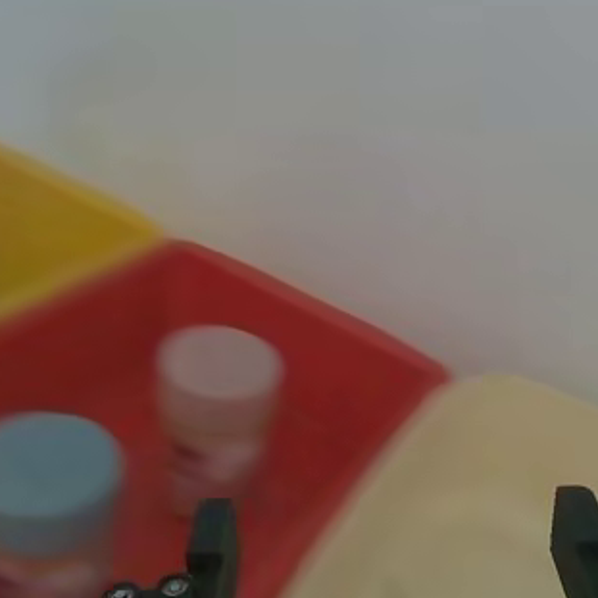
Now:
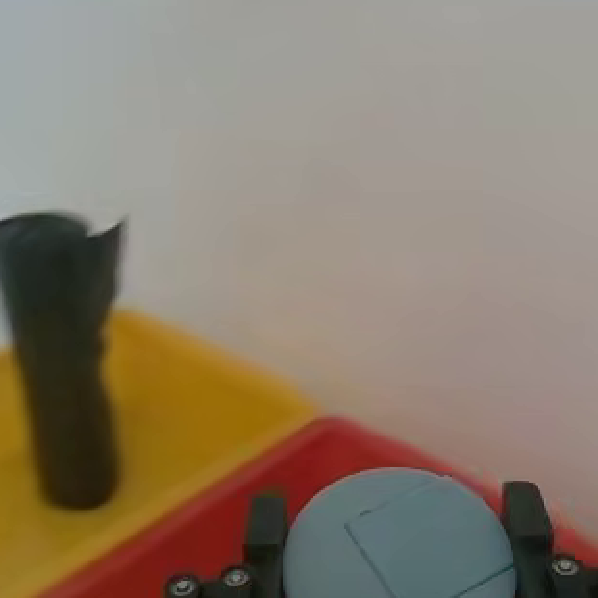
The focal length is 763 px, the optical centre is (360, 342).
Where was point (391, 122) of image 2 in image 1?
out of view
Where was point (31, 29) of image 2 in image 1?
out of view
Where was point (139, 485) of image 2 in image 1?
out of view
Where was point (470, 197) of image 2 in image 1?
[314, 40]
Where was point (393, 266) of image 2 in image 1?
[239, 105]
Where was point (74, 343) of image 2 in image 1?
out of view
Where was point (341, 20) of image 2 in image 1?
out of view
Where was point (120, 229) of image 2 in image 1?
out of view
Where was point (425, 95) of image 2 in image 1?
out of view
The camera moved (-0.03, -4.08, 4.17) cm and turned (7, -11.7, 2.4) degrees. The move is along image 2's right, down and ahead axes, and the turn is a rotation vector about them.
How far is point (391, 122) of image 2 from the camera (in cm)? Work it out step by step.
Same point in image 1: out of view, so can't triangulate
Estimated depth ≈ 40.9 cm
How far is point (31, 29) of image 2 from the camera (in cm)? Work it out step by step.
Same point in image 1: out of view, so can't triangulate
Estimated depth ≈ 56.2 cm
